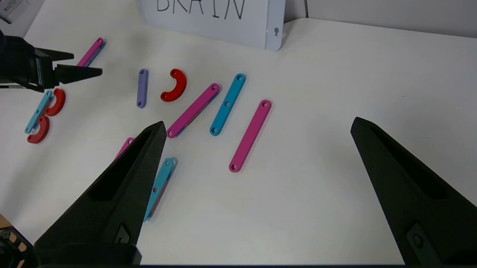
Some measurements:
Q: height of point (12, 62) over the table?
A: Its height is 179 millimeters.
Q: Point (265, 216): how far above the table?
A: Its height is 0 millimeters.
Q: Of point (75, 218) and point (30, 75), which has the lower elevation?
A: It's point (30, 75).
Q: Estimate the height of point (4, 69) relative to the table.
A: Its height is 181 millimeters.
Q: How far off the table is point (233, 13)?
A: It's 42 millimeters up.
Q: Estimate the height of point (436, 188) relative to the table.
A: It's 256 millimeters up.
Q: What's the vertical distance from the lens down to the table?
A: The camera is at 366 millimeters.
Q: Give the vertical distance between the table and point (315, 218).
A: Its height is 0 millimeters.
